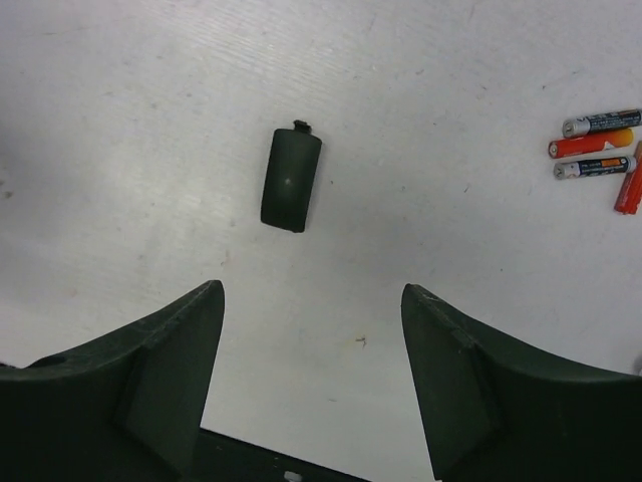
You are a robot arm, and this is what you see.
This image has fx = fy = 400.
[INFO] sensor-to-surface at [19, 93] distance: 0.211m
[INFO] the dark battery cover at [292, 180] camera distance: 0.217m
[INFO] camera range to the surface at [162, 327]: 0.095m
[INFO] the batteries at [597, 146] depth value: 0.217m
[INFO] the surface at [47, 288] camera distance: 0.244m
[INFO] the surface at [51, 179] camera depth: 0.225m
